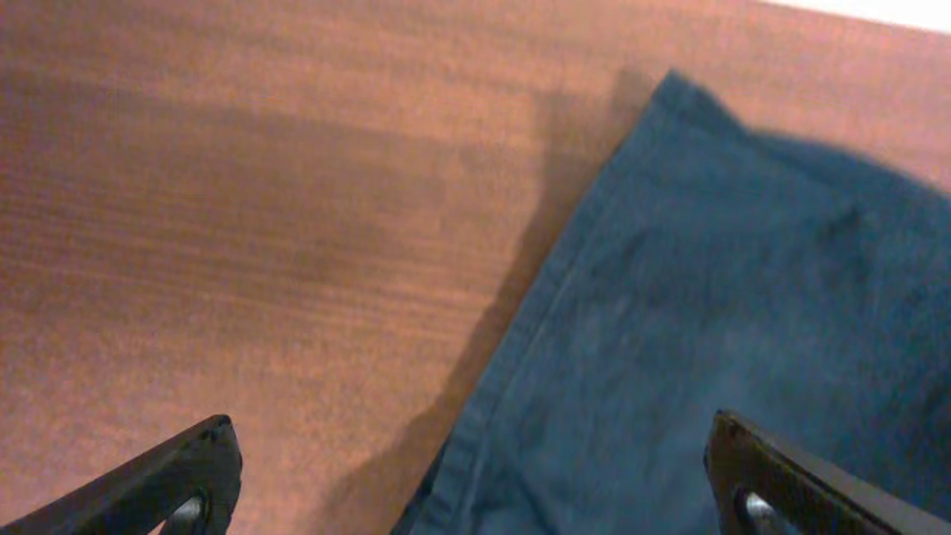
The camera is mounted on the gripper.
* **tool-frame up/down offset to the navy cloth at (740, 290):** 5 cm down
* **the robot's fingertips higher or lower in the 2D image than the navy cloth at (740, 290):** lower
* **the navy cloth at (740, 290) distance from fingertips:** 20 cm
